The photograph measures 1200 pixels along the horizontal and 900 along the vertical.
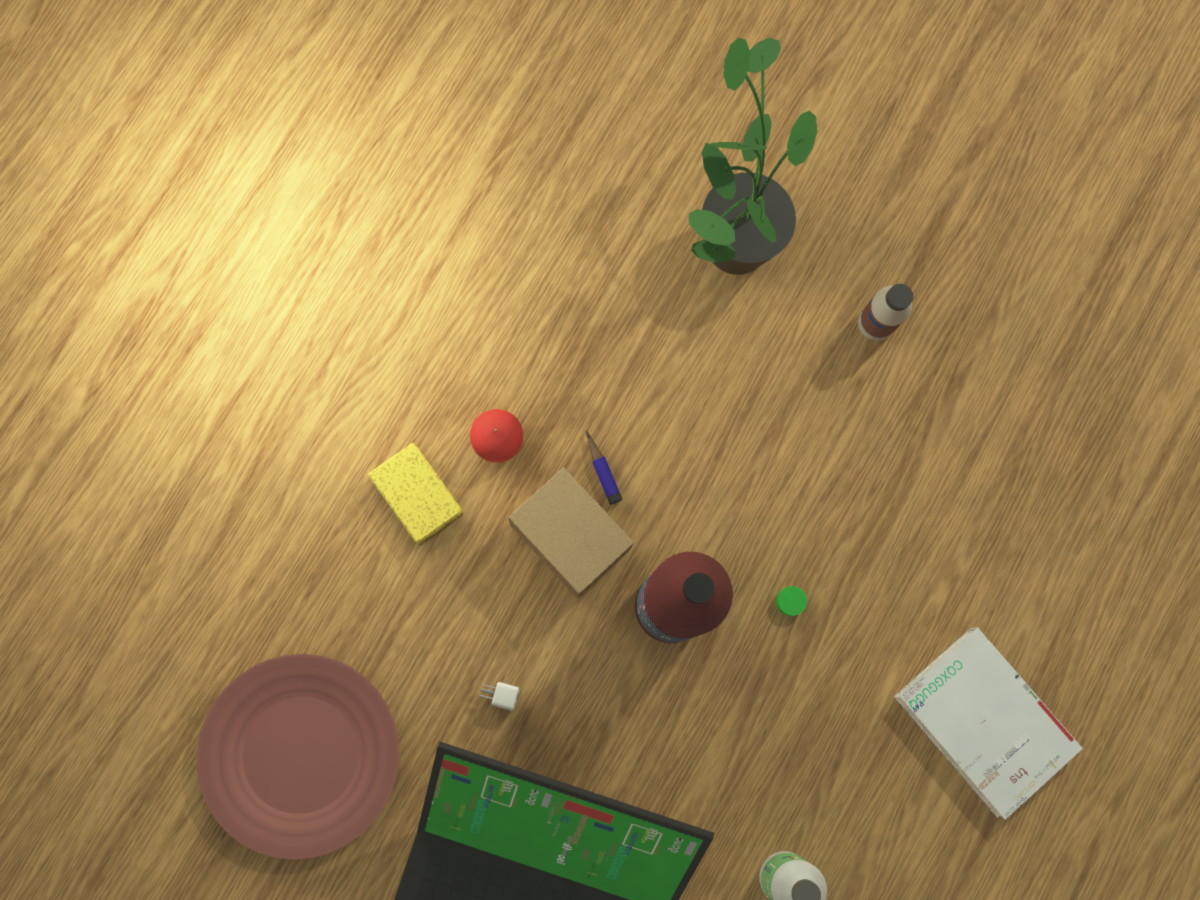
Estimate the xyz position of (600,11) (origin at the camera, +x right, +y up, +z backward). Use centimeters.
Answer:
(0.1, 57.2, -179.8)

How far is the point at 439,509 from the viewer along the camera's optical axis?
5.411 feet

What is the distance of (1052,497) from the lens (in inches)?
67.30

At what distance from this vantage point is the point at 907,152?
5.841 ft

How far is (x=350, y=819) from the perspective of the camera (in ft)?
5.240

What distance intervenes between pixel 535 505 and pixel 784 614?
33.5 cm

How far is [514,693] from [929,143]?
87.8 centimetres

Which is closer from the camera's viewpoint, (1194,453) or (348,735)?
(348,735)

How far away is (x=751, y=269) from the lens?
5.600ft

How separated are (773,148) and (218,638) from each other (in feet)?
3.028

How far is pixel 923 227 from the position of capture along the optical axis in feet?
5.786

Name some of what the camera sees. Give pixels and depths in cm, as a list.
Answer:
- bottle (684, 598): 138.0 cm

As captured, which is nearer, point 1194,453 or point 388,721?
point 388,721

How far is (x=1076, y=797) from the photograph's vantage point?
164.7 centimetres

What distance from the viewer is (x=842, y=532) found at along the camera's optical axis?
1692mm

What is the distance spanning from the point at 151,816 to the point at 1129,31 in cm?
158.1

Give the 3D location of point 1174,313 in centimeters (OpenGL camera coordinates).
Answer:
(73.2, 17.4, -175.7)
